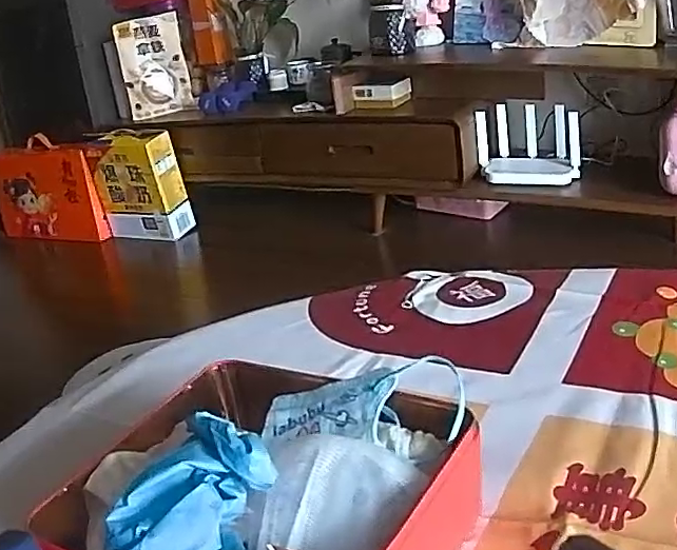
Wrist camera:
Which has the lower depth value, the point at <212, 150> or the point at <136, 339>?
The point at <136, 339>.
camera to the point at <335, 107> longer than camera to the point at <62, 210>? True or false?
False.
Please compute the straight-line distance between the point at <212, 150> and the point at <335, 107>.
1.4 feet.
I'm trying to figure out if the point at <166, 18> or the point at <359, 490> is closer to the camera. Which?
The point at <359, 490>.
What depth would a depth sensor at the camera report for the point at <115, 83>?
7.7 feet.
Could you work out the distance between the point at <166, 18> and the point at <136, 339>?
3.4 feet.
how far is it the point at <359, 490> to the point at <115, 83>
7.3 feet.
